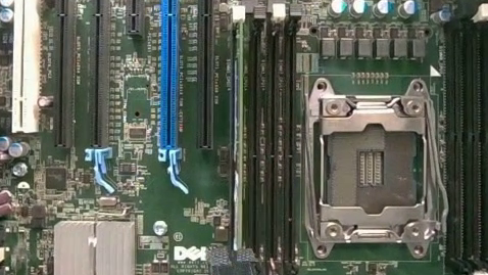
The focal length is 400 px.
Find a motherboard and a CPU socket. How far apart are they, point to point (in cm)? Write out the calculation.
Motherboard: pixel (288, 88), depth ≈ 23.4 cm
CPU socket: pixel (372, 156), depth ≈ 23.3 cm
Gap across the image ≈ 6.3 cm
Depth gap = 23.4 - 23.3 = 0.1 cm
Distance = sqrt(gap across the image^2 + depth gap^2) = sqrt(6.3^2 + 0.1^2) = 6.3 cm
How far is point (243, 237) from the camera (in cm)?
23.1
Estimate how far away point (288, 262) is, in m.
0.23
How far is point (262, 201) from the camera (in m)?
0.23
